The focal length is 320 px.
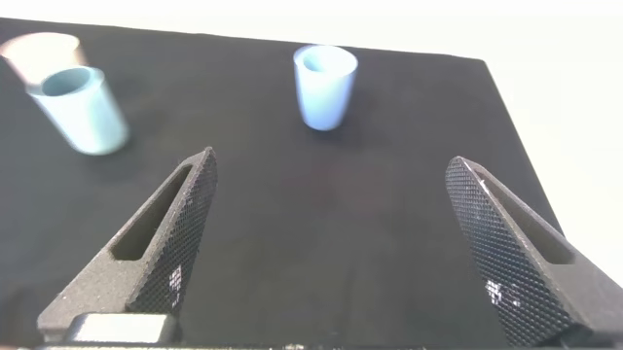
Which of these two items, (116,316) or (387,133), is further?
(387,133)

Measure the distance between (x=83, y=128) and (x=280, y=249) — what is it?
29.9 centimetres

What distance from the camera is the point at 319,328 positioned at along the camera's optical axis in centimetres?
30.1

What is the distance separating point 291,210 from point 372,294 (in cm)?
13.4

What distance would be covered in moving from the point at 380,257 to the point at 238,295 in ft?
0.51

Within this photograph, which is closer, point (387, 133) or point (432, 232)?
point (432, 232)

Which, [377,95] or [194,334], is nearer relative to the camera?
[194,334]

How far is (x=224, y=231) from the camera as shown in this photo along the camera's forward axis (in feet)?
1.20

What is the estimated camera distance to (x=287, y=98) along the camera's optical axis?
0.54m

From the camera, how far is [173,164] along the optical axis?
0.43m

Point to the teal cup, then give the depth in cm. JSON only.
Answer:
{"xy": [83, 111], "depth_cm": 38.3}

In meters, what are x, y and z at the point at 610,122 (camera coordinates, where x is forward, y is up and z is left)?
(0.518, 0.092, -0.499)

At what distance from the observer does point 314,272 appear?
337 millimetres

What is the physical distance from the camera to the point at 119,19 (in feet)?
2.36

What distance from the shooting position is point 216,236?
0.36 m

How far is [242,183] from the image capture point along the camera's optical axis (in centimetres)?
41.5

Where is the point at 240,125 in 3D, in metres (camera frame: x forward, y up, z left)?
(0.489, 0.082, 0.106)

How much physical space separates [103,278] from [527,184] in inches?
19.20

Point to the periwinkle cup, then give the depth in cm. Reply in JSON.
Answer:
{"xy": [324, 87], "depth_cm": 41.9}
